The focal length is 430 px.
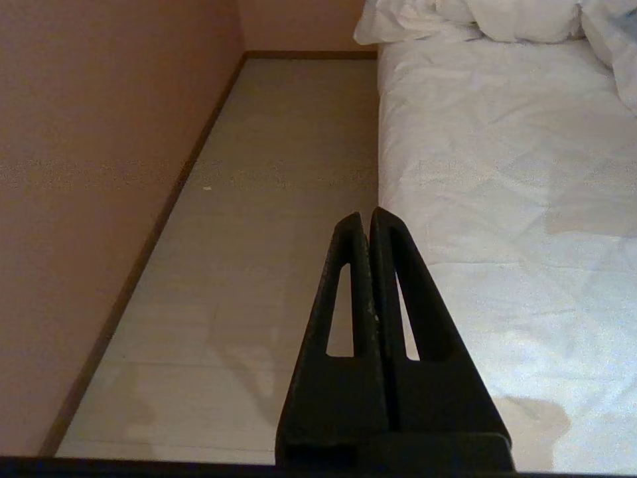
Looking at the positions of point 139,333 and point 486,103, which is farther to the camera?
point 139,333

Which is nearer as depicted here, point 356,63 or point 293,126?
point 293,126

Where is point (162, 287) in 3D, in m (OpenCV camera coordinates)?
(-0.468, 0.146, 1.314)

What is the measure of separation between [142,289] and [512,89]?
1.131m

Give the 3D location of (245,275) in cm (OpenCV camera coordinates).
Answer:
(-22.0, 11.2, 133.1)

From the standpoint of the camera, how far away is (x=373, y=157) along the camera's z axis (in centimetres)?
172.7

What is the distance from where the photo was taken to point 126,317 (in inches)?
49.03

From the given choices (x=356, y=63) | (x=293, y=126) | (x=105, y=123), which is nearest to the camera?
(x=105, y=123)

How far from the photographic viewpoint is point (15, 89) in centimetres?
84.1

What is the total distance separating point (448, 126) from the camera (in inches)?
32.05

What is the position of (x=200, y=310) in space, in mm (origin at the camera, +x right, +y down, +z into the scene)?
(-339, 206, 1248)

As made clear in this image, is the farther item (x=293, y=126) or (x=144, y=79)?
(x=293, y=126)

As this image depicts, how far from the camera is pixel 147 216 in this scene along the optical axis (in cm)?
138.0

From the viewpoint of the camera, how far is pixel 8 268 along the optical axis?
838 millimetres

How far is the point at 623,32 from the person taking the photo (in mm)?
899

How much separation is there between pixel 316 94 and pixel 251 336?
1.342 m

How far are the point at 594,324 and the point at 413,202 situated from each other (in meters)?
0.301

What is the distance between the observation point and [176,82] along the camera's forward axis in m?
1.562

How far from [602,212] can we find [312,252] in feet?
2.894

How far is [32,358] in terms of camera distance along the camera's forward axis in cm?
90.7

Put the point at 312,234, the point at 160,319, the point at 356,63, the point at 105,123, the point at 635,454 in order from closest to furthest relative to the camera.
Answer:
the point at 635,454
the point at 105,123
the point at 160,319
the point at 312,234
the point at 356,63

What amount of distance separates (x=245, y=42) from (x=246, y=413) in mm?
2074

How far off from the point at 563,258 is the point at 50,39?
106.8 cm
